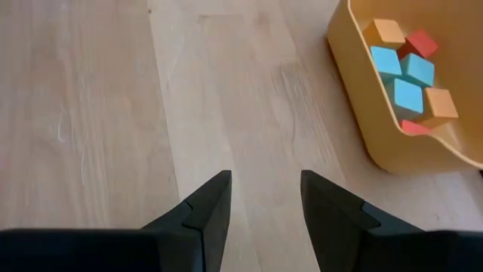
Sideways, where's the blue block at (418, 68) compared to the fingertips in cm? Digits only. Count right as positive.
16.2

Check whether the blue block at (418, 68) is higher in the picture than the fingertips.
yes

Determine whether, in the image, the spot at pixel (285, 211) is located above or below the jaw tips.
below

